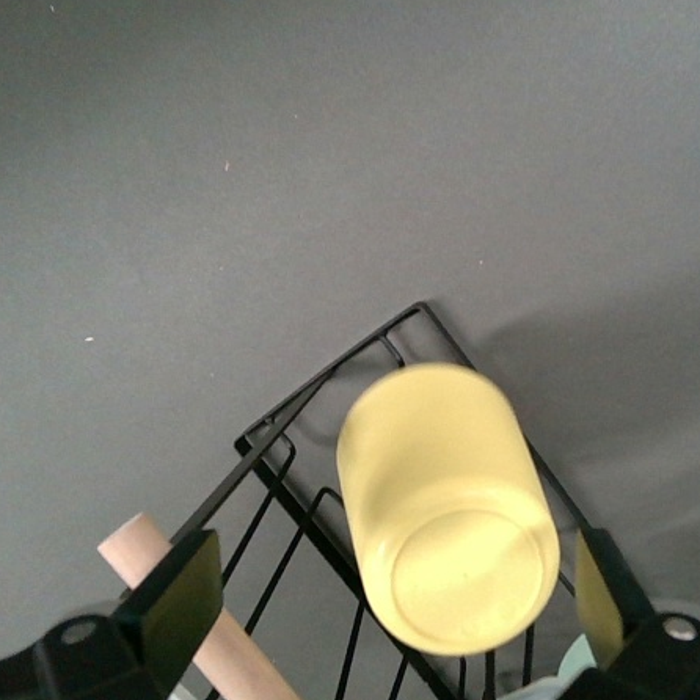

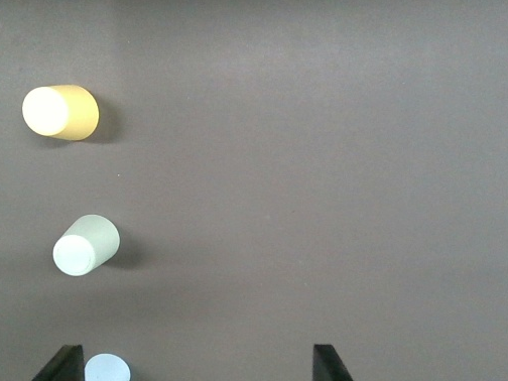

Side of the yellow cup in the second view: left.
